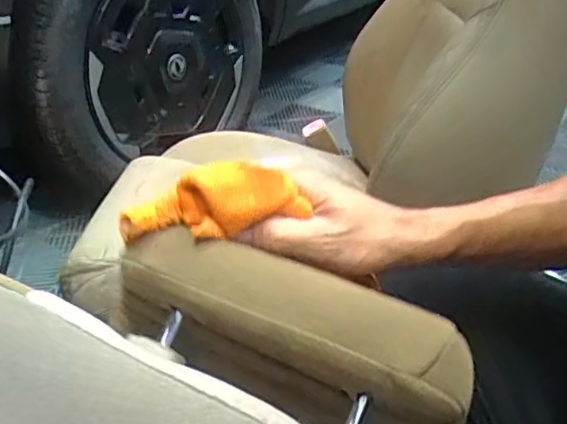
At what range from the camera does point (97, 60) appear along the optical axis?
1.134m

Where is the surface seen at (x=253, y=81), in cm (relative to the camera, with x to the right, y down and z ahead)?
(-8.9, -39.2, 180.8)

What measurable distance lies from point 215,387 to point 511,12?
0.475 meters

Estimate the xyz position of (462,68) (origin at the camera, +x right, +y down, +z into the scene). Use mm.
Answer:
(185, -148, 620)

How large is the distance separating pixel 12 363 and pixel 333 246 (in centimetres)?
20.6

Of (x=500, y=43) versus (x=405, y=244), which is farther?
(x=500, y=43)

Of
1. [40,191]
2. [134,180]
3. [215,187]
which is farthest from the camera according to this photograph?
[40,191]

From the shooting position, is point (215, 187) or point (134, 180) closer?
point (215, 187)

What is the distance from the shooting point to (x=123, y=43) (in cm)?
130.6

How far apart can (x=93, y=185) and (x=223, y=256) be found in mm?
1045

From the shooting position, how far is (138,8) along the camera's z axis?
1345mm

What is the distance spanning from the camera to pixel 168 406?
0.336 metres

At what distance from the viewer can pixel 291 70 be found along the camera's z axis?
83.06 inches

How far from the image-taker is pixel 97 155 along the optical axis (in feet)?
4.211

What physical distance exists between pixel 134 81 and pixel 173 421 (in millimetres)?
1101

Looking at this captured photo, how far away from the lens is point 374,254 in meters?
0.397

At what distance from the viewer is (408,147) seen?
64.9 centimetres

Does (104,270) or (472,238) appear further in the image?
(104,270)

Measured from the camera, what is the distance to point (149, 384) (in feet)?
1.123

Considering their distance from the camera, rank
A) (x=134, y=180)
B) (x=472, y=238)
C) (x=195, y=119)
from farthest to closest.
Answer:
(x=195, y=119) → (x=134, y=180) → (x=472, y=238)

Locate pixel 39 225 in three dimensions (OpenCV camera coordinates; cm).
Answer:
(-55.3, 3.1, 136.0)

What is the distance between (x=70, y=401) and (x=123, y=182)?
0.775 m

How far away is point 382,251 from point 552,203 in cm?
13.9
